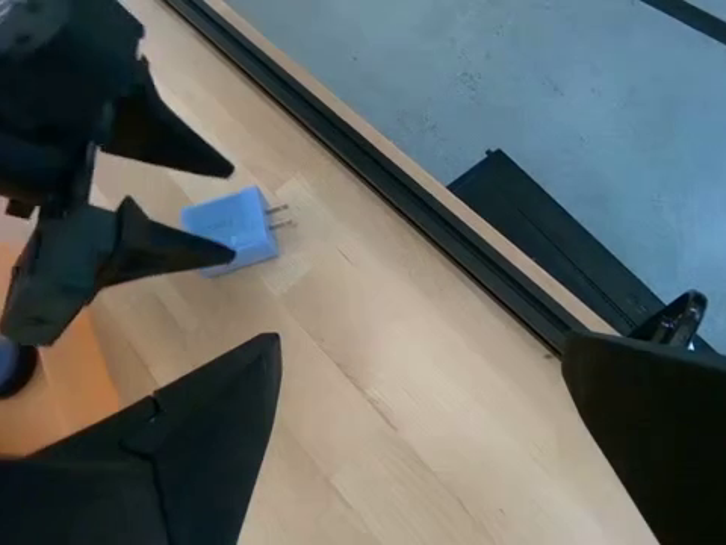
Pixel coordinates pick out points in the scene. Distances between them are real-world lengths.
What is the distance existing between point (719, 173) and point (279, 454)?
4.386ft

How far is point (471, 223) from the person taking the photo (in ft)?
1.032

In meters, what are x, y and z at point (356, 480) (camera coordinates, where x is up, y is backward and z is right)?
(-0.120, -0.285, -0.004)

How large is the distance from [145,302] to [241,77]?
0.198 m

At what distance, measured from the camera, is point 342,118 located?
14.11 inches

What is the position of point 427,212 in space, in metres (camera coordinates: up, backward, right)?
(0.039, -0.324, 0.043)

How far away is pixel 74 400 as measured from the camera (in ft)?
1.076

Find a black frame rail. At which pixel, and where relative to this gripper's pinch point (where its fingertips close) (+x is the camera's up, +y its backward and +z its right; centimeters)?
[400, 205], offset (6.3, -22.2, 1.1)

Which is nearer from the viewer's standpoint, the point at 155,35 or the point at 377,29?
the point at 155,35

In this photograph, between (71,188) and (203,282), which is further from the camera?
(203,282)

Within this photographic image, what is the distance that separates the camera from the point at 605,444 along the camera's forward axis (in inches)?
3.57

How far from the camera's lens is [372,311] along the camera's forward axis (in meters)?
0.320

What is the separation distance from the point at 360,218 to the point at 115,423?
285 mm

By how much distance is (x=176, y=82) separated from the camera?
420 millimetres

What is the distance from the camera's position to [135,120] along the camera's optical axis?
279 mm

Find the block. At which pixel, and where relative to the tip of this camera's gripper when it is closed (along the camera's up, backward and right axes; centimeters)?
(236, 233), offset (4.3, -21.6, -9.7)

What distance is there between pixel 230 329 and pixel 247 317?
0.013 metres

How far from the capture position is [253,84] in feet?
1.330
